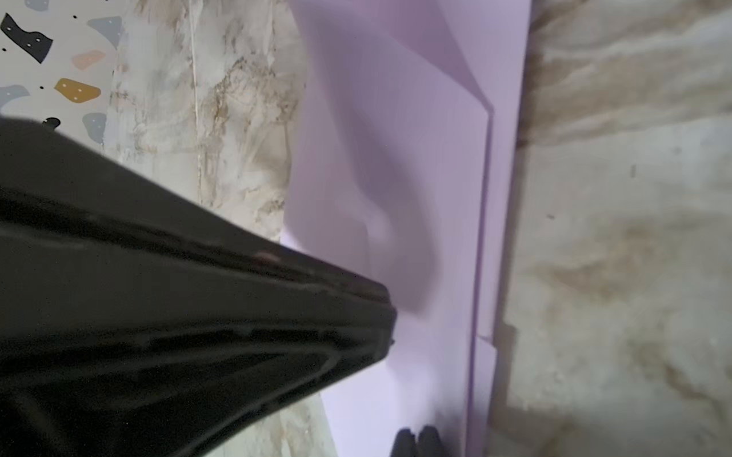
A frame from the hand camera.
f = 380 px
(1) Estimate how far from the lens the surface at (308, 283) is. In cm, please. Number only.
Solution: 8.2
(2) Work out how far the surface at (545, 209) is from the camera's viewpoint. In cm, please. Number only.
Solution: 7.6
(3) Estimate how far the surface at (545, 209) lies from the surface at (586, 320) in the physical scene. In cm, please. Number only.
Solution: 2.2
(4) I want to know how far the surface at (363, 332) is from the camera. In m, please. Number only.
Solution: 0.083
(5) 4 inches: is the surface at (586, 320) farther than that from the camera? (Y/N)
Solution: N
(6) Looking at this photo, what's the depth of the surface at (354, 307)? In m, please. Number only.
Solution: 0.081
